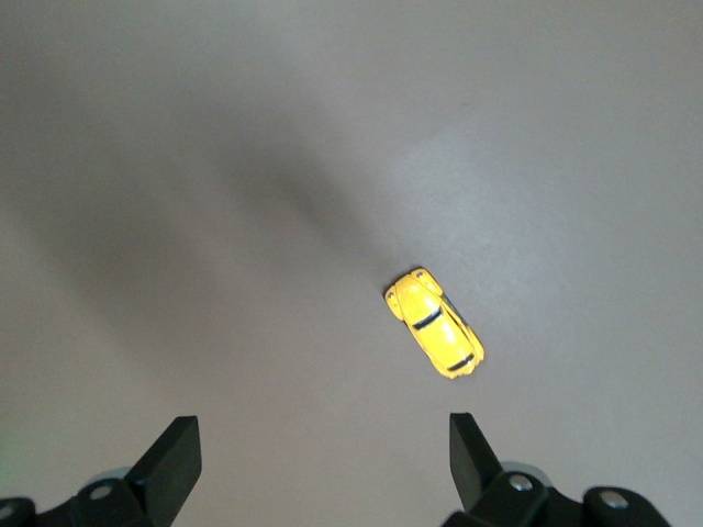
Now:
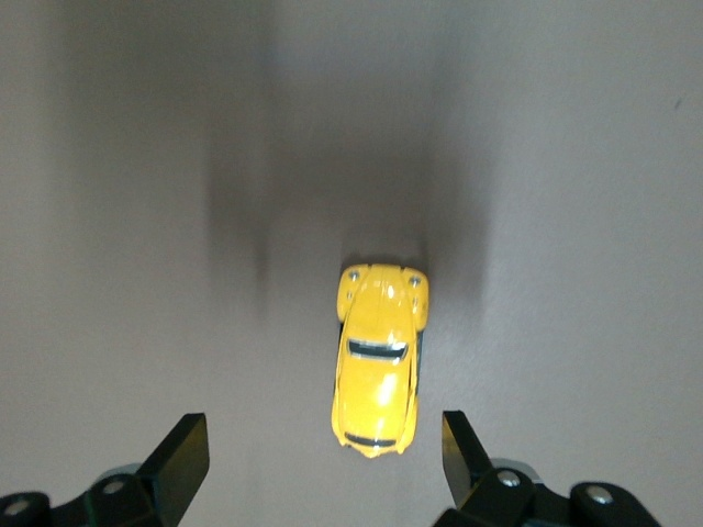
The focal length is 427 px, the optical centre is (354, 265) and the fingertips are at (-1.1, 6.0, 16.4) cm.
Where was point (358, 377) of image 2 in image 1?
[430, 337]
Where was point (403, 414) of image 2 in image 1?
[466, 338]
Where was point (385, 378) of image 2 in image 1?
[442, 328]
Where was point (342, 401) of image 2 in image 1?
[433, 355]
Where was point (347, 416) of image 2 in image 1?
[441, 359]
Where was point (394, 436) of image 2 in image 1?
[470, 351]
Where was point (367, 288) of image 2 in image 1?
[401, 295]
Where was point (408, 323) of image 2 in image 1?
[431, 295]
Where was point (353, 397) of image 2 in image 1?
[436, 349]
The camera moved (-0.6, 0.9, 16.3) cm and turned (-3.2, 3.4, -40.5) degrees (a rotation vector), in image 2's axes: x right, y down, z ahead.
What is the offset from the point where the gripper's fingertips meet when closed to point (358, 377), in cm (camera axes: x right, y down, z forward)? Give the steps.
In image 1: (430, 337)
Lens distortion: small
With the camera's turn undone = (430, 337) rotated by (3.2, -3.4, 40.5) degrees = (350, 337)
Parallax in y = 337 - 377 = -40 px
Pixels from centre = 337 - 265 = 72 px
Depth = (focal length * move down - pixels from centre * move ahead) / parallax = (427 * 0.9 - 72 * 16.3) / (-40) = (384.3 - 1173.6) / (-40) = -789.3 / (-40) = 19.7 cm
Right of the camera = (x - centre x) * depth / focal length = (358 - 354) * 19.7 / 427 = 0.2 cm
Down from the camera = (y - centre y) * depth / focal length = (377 - 265) * 19.7 / 427 = 5.2 cm
From the fingertips = (right, down, depth) - fingertips = (0.2, 5.2, 19.7) - (-1.1, 6.0, 16.4) = (1.3, -0.8, 3.3) cm
Is that point where the fingertips would close? no
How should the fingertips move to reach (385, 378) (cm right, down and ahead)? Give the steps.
In image 1: (442, 328)
Lens distortion: small
With the camera's turn undone = (442, 328) rotated by (3.2, -3.4, 40.5) degrees = (364, 338)
Parallax in y = 338 - 378 = -40 px
Pixels from centre = 338 - 265 = 73 px
Depth = (focal length * move down - pixels from centre * move ahead) / parallax = (427 * 0.9 - 73 * 16.3) / (-40) = (384.3 - 1189.9) / (-40) = -805.6 / (-40) = 20.1 cm
Right of the camera = (x - centre x) * depth / focal length = (385 - 354) * 20.1 / 427 = 1.5 cm
Down from the camera = (y - centre y) * depth / focal length = (378 - 265) * 20.1 / 427 = 5.3 cm
From the fingertips = (right, down, depth) - fingertips = (1.5, 5.3, 20.1) - (-1.1, 6.0, 16.4) = (2.6, -0.7, 3.7) cm
Is that point where the fingertips would close? no
